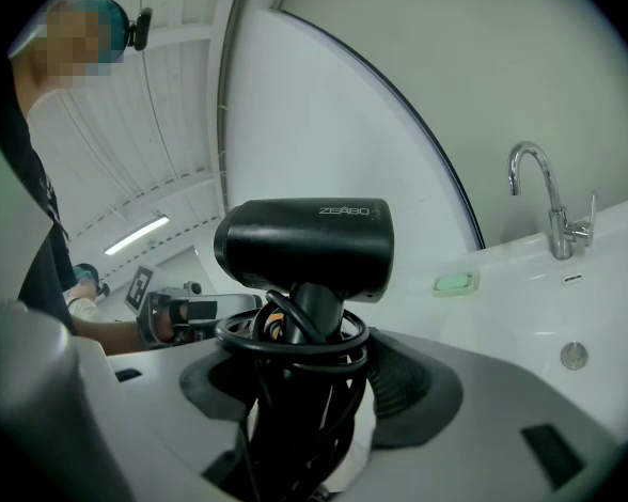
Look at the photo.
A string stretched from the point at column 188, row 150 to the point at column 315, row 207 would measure 2.42 m.
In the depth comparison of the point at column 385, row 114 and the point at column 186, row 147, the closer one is the point at column 385, row 114.
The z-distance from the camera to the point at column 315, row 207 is 0.10 m.
